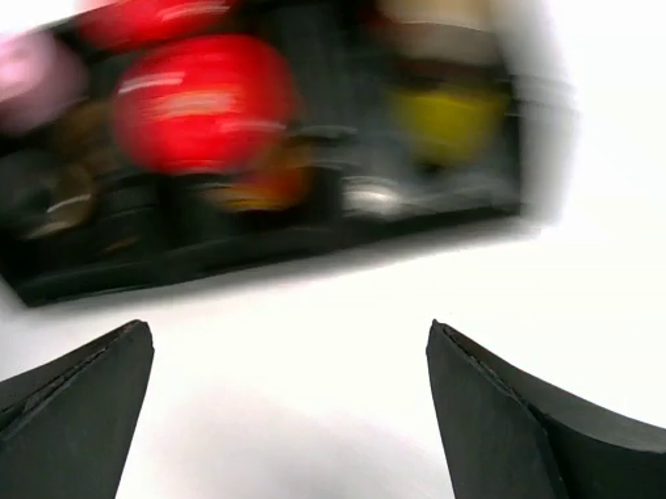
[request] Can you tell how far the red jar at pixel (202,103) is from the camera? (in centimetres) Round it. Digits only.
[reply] 25
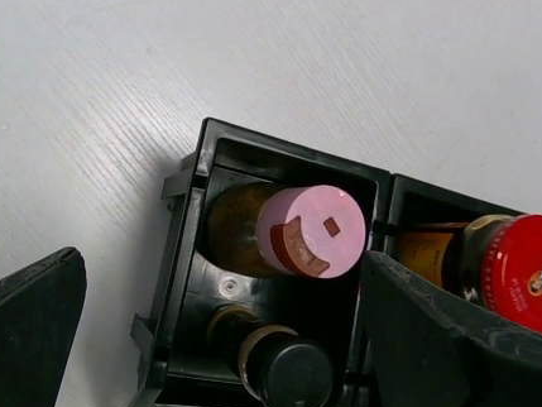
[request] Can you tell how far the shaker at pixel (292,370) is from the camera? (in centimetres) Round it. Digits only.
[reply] 24
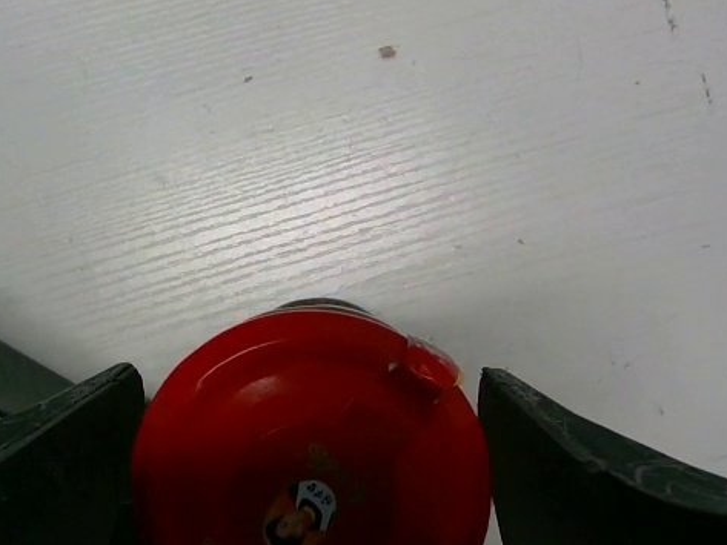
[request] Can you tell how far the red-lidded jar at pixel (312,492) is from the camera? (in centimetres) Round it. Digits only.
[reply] 10
